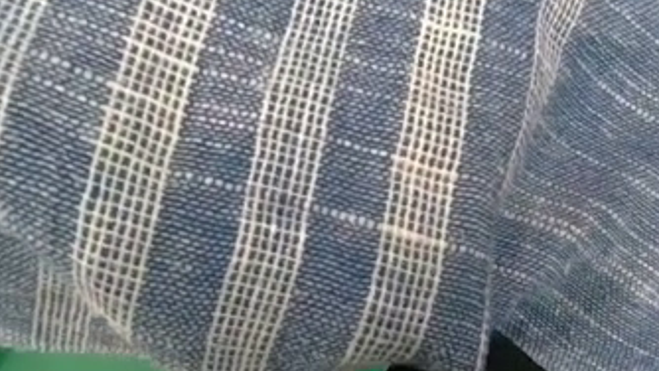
Input: Measure the straight-line distance from pixel (145,182) to pixel (476,354). In cm, please.
Output: approx 4.7 centimeters
Input: How far away from the viewer does pixel (263,214) sit? In cm, please.
Output: It's roughly 8.1 centimeters from the lens.
Input: How far is pixel (366,243) from me, looking through this camera? In cm, please.
Output: Maybe 8.1 centimeters.
Input: Measure how far pixel (184,156) and pixel (366,243) are from each other. In cm, please.
Output: The distance is about 2.5 centimeters.
